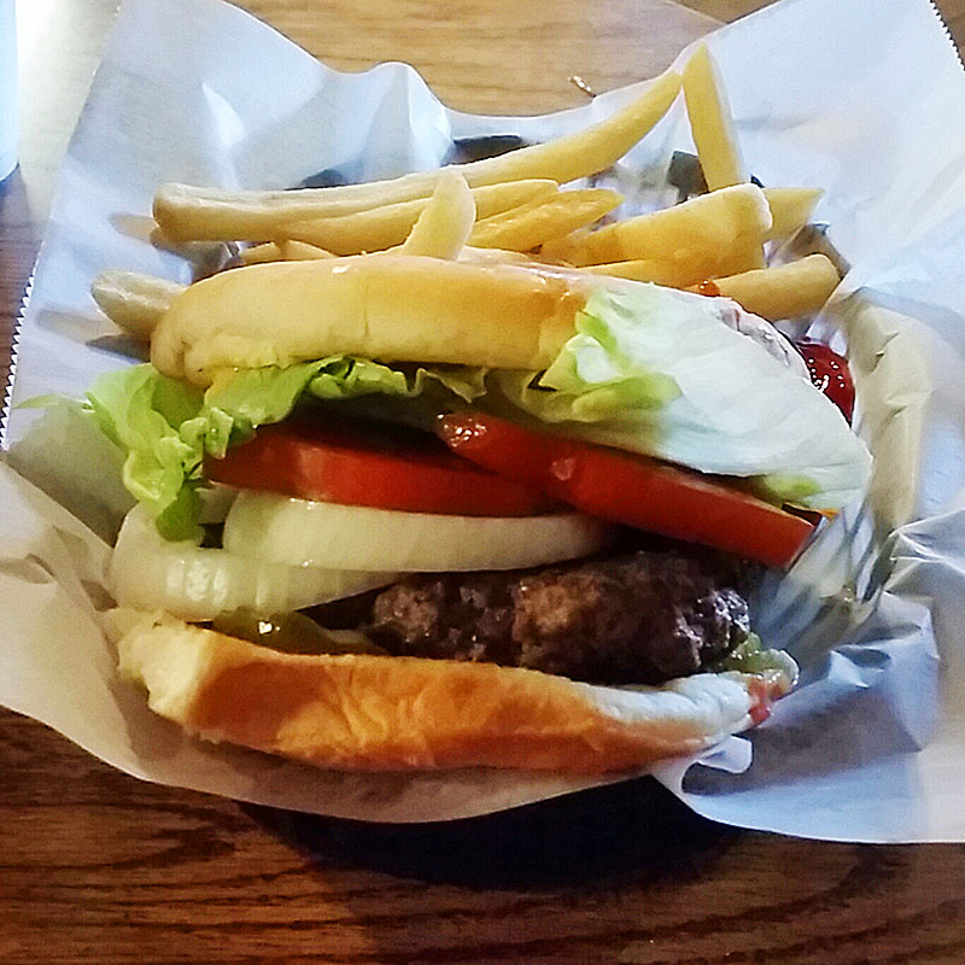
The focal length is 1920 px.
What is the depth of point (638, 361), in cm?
30.4
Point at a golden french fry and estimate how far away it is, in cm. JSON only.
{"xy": [354, 198], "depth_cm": 41.1}
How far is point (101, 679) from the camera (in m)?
0.321
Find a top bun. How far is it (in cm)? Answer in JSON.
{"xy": [368, 316], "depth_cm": 31.3}
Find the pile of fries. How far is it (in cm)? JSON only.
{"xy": [527, 215], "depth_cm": 39.7}
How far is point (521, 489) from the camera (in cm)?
32.1
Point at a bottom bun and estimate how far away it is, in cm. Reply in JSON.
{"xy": [423, 707], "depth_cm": 30.3}
